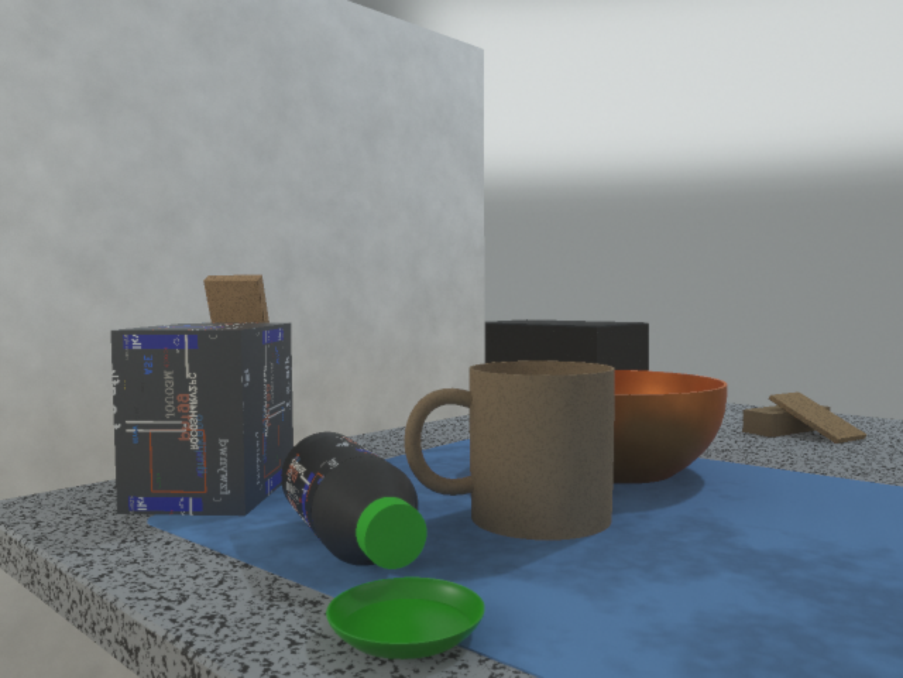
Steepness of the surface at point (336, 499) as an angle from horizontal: 63°
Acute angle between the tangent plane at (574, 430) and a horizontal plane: 90°
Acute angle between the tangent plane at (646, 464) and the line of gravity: 40°
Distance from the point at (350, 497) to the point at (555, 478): 4.7 inches
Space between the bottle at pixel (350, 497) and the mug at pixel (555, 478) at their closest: 0.6 inches
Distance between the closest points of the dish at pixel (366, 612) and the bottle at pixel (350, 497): 0.2 inches
